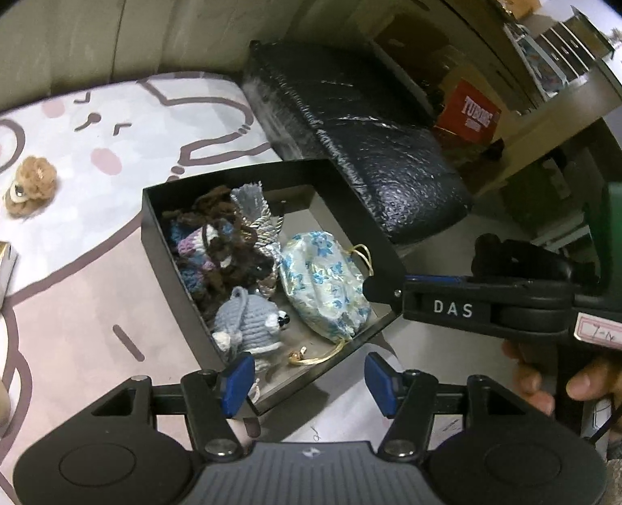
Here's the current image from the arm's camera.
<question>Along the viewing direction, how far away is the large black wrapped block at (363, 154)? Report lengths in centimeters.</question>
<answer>approximately 33.2 cm</answer>
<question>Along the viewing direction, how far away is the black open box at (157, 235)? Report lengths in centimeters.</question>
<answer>approximately 18.7 cm</answer>
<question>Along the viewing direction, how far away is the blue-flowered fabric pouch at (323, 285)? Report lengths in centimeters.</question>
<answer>approximately 26.4 cm</answer>
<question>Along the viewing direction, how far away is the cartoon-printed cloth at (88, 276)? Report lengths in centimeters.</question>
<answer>approximately 20.1 cm</answer>
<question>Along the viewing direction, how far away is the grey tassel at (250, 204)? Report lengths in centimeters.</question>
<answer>approximately 25.3 cm</answer>
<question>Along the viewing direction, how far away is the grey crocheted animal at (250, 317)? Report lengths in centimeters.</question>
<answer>approximately 20.2 cm</answer>
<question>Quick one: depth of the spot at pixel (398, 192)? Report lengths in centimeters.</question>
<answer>approximately 33.3 cm</answer>
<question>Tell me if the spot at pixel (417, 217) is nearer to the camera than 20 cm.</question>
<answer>no</answer>
